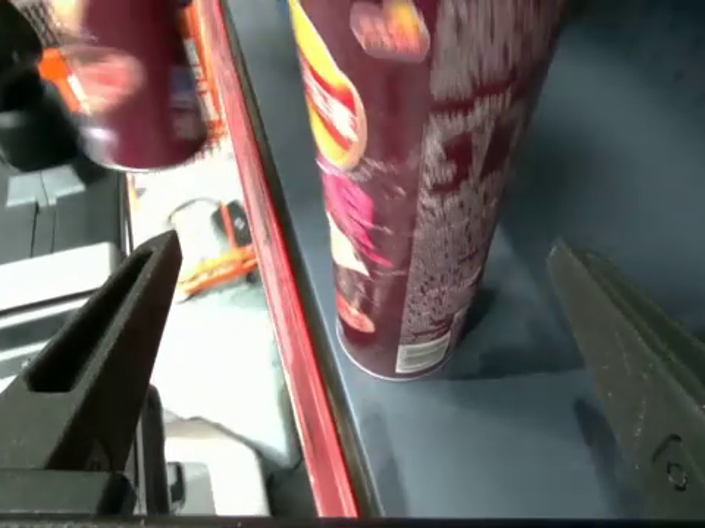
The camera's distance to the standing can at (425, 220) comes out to 13.7 cm.
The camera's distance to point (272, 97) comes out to 39.5 cm.
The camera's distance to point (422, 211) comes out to 13.3 cm.
